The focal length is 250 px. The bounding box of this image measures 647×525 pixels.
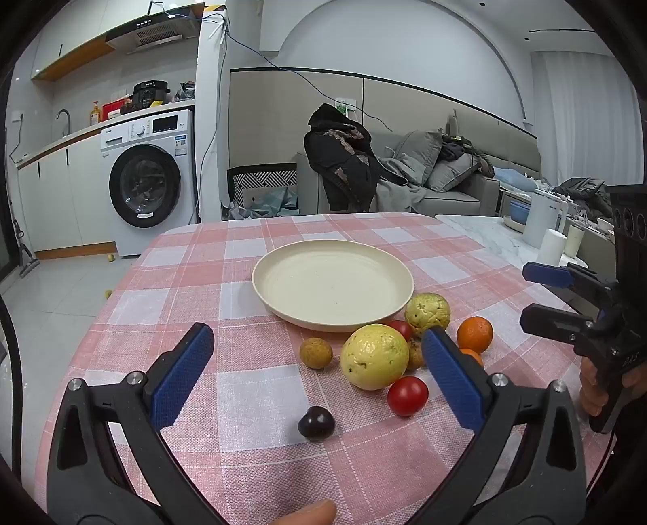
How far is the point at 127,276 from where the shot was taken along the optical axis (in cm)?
30.7

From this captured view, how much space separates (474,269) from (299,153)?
1.569 metres

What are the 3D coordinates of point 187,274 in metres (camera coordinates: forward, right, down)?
(0.330, -0.189, 0.031)

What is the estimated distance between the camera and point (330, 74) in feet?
5.133

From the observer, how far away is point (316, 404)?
0.548ft

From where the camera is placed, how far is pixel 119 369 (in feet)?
0.531

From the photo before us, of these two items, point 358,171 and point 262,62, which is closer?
point 358,171

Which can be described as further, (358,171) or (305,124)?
(305,124)

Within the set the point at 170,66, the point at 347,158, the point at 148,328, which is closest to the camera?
the point at 148,328

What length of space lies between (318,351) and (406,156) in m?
1.512

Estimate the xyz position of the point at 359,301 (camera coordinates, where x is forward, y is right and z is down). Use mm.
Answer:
(285, 50, 57)

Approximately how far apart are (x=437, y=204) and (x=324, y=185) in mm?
711

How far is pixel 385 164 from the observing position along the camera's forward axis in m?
1.364

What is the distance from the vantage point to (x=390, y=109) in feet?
5.765

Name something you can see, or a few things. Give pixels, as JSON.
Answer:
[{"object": "kettle", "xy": [544, 218]}]

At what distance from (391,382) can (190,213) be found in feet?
4.488

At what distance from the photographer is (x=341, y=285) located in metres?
0.315

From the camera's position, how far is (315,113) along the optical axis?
1182mm
